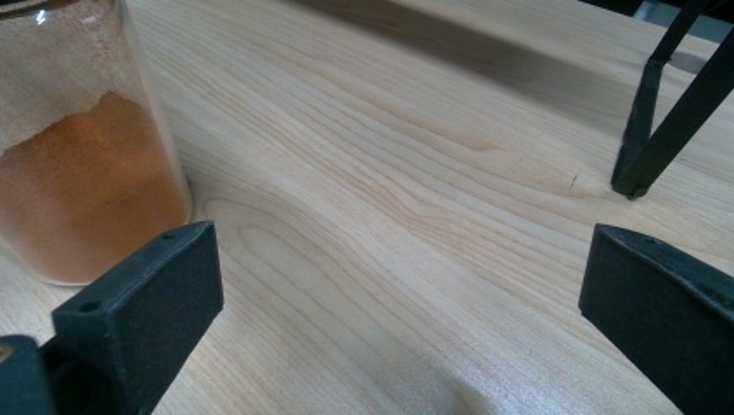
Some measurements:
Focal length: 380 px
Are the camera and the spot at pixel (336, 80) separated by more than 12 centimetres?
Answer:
yes
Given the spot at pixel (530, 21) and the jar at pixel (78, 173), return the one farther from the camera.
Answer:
the spot at pixel (530, 21)
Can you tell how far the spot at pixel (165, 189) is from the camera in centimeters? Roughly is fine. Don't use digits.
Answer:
sixteen centimetres
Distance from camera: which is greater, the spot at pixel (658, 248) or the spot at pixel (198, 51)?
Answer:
the spot at pixel (198, 51)
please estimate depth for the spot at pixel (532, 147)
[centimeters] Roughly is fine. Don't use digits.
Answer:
twenty-five centimetres
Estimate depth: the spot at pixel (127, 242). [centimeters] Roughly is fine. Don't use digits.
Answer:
fifteen centimetres
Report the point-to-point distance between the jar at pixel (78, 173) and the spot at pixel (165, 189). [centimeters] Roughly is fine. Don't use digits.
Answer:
four centimetres
